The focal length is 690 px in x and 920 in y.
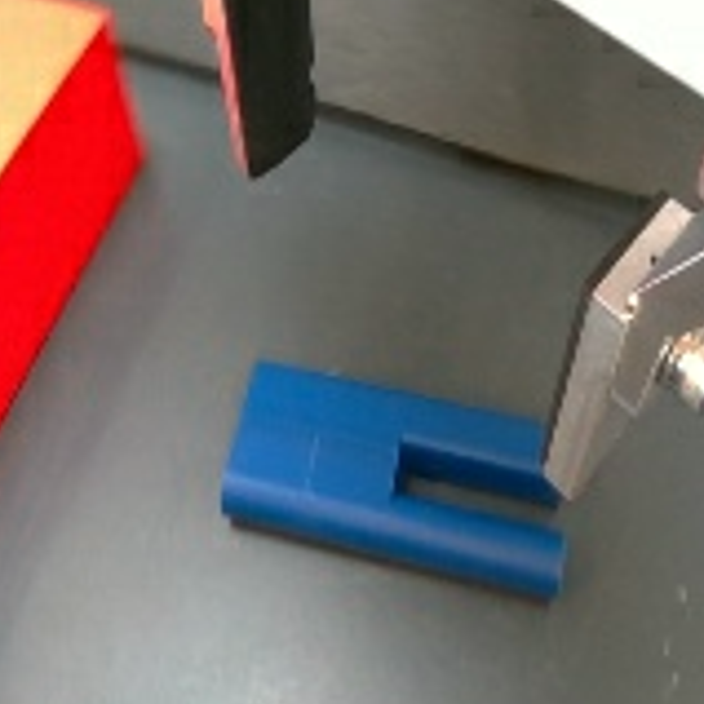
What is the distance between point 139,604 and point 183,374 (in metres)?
0.062

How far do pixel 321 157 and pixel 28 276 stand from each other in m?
0.115

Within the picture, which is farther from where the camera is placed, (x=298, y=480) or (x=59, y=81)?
(x=59, y=81)

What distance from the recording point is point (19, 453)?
22.9 cm

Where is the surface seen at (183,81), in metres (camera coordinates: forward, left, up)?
(0.310, 0.073, 0.088)

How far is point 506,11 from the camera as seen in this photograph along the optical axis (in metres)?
0.260

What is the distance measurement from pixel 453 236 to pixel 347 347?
5.5 centimetres

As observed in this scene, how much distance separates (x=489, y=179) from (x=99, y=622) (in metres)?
0.185

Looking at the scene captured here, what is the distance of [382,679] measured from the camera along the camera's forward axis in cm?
19.0

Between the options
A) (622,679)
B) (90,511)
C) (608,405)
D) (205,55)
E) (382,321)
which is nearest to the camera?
(608,405)

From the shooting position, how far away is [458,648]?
0.192 m

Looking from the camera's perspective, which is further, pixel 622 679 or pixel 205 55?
pixel 205 55

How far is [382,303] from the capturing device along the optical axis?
0.250 m

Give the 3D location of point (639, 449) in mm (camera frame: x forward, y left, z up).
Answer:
(218, -93, -24)

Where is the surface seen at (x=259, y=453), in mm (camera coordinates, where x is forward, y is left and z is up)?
(207, 28, -23)

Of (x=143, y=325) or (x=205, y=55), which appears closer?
(x=143, y=325)

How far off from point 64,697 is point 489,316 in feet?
0.533

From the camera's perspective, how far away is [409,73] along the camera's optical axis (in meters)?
0.275

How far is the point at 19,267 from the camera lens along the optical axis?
231 mm

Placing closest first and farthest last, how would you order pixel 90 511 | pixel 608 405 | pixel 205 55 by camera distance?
pixel 608 405 < pixel 90 511 < pixel 205 55

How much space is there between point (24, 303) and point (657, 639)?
215 millimetres

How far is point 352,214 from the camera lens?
27.0 centimetres

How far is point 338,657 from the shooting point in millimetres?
193
